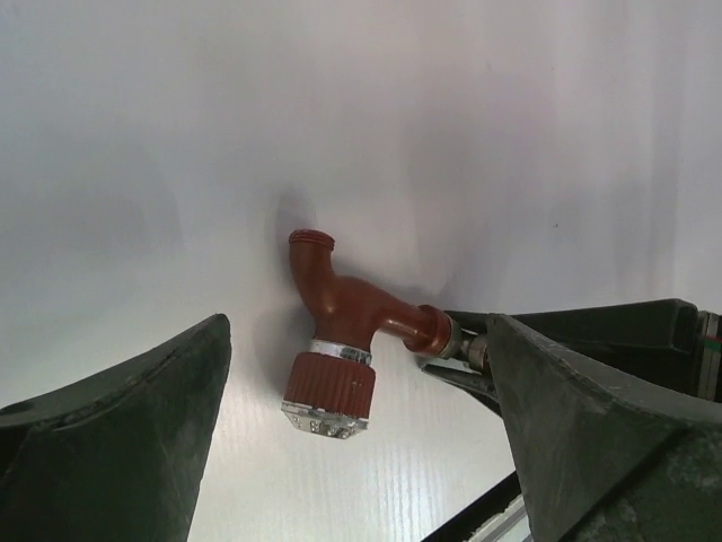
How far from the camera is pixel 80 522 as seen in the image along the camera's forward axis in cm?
7.3

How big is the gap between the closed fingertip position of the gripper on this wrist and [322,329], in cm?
4.8

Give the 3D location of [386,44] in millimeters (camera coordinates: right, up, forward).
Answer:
(11, 118, 227)

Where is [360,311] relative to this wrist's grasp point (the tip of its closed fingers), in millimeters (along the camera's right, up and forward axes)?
(0, 1, 49)

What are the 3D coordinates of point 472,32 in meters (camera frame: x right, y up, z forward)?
(0.066, 0.147, 0.267)

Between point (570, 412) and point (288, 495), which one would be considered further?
point (288, 495)

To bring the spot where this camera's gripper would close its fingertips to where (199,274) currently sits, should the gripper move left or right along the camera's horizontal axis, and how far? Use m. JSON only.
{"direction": "left", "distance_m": 0.065}

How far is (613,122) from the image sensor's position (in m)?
0.387

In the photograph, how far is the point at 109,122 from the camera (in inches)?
6.11

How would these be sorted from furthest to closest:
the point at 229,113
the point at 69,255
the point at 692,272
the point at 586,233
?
the point at 692,272 → the point at 586,233 → the point at 229,113 → the point at 69,255

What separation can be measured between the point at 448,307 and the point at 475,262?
0.037 m

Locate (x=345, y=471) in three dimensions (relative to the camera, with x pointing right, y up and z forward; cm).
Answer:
(-1.0, -10.5, 23.1)

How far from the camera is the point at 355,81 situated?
0.218 meters

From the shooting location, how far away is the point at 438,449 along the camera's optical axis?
275 mm

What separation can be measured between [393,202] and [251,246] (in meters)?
0.084

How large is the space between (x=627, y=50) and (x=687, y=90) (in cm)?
15.5

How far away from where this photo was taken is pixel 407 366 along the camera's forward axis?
0.254m

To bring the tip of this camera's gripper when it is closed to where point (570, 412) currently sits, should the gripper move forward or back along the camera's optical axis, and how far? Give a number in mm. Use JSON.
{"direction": "back", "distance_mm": 60}

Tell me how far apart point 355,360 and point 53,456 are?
0.132m

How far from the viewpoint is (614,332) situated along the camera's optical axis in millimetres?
195

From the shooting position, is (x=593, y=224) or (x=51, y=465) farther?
(x=593, y=224)

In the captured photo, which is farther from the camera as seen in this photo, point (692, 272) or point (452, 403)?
point (692, 272)

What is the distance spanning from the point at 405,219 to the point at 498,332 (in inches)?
4.64

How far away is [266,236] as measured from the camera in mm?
195

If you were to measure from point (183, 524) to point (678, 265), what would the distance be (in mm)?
580

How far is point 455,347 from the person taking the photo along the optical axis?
240 millimetres

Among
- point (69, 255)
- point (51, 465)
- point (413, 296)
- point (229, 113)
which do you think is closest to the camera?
point (51, 465)
